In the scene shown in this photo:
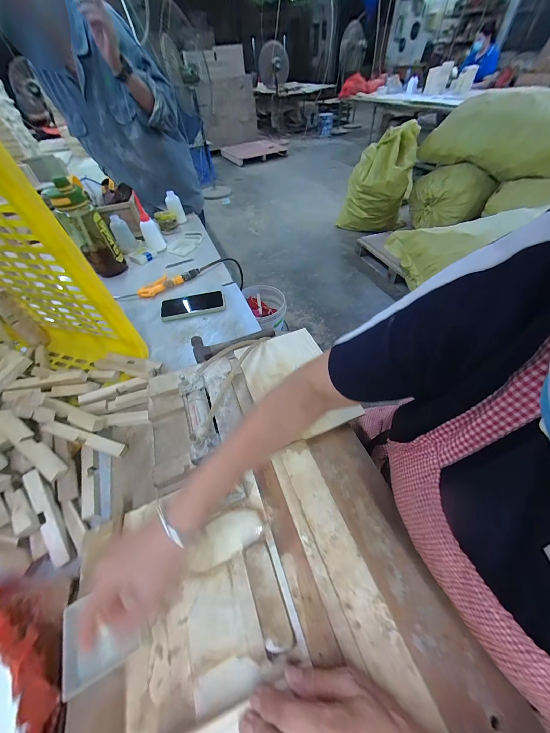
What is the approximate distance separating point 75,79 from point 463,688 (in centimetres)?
162.0

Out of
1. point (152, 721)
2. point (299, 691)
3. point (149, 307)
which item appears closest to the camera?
point (299, 691)

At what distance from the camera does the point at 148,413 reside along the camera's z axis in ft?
1.407

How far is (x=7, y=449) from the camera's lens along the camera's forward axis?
1.232 ft

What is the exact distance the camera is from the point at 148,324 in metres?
0.635

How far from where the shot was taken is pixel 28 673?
21.6cm

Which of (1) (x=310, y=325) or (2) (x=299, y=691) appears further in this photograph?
(1) (x=310, y=325)

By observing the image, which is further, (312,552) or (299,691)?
(312,552)

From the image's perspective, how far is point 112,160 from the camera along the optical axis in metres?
0.973

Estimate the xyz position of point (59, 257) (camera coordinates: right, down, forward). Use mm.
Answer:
(-334, -169, 380)

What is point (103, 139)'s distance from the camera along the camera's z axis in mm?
944

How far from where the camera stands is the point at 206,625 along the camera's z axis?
0.267 meters

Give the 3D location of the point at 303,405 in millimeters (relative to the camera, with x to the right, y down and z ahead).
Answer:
(34, 46, 290)

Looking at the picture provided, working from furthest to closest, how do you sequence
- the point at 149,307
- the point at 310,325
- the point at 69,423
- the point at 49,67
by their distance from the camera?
1. the point at 310,325
2. the point at 49,67
3. the point at 149,307
4. the point at 69,423

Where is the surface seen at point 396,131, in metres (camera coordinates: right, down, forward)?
(0.816, -1.578, 1.647)

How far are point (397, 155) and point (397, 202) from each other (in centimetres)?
37.5

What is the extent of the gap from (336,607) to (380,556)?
0.084 m

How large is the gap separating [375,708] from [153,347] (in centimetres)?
63.0

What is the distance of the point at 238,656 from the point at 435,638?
21.4 cm

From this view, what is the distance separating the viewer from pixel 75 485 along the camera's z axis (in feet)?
1.277

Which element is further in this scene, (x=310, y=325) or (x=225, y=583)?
(x=310, y=325)

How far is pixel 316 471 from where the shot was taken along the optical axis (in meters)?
0.360

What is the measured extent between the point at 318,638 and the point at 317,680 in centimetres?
3.1
